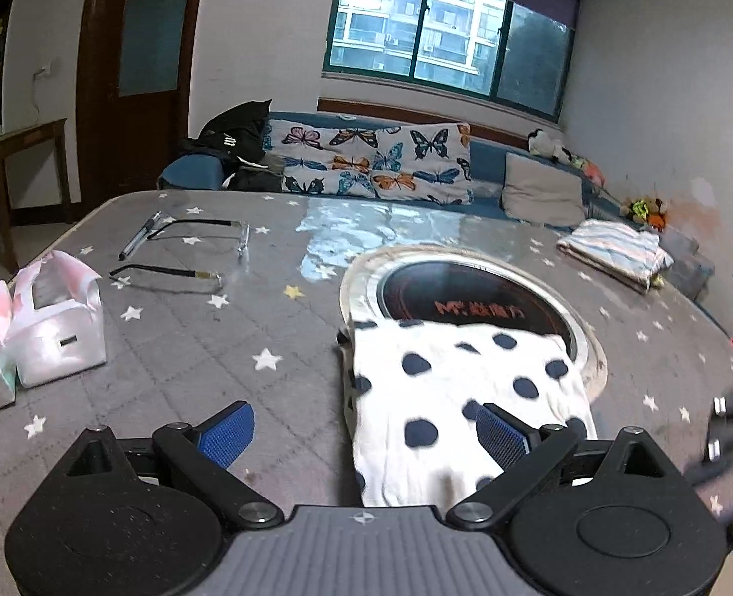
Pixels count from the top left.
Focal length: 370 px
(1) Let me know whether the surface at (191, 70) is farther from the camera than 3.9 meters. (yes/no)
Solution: No.
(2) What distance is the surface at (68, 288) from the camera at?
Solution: Around 0.23 meters.
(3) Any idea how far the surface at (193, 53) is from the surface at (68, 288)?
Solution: The distance is about 2.18 meters.
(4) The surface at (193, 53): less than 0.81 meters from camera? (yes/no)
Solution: No.
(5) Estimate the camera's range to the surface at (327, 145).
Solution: The camera is 1.86 meters from the surface at (327, 145).
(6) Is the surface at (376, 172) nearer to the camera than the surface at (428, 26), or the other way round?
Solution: The nearer one is the surface at (376, 172).
